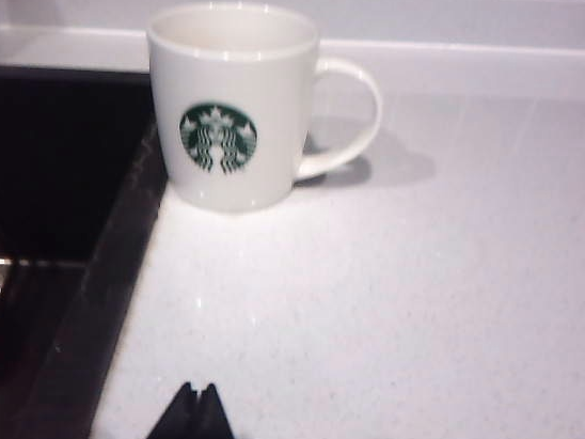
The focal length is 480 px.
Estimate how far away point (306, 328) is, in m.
0.21
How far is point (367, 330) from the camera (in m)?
0.21
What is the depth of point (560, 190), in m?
0.30
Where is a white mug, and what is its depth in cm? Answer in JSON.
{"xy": [235, 109], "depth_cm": 22.9}
